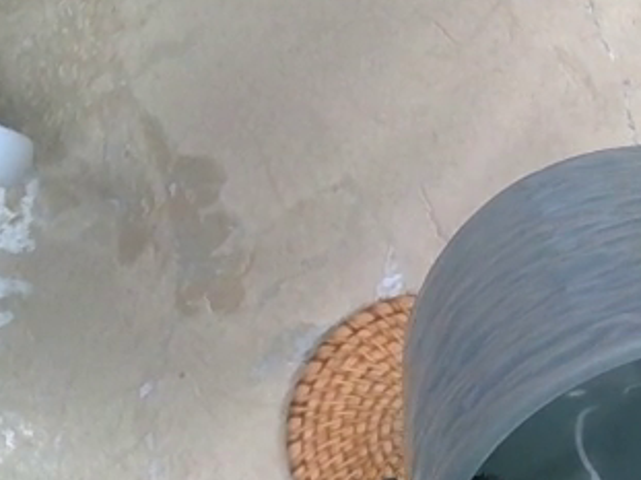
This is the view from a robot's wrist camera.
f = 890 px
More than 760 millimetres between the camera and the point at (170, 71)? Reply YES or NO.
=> NO.
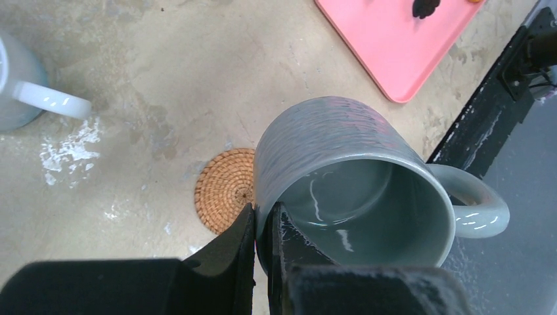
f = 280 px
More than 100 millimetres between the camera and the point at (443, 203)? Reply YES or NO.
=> YES.
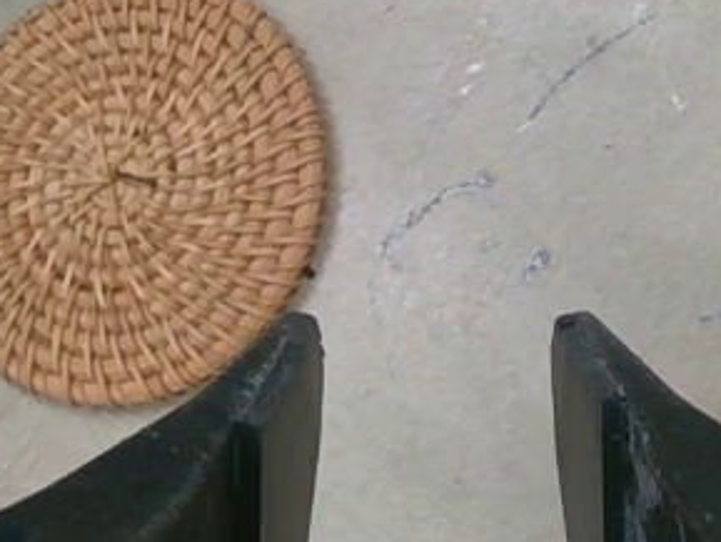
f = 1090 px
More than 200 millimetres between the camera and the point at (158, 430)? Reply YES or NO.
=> NO.
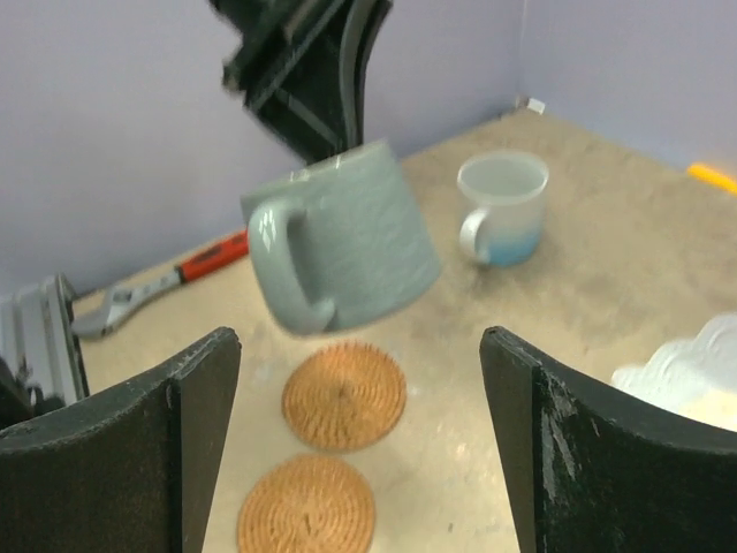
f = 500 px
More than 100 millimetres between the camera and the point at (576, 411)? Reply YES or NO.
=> NO.
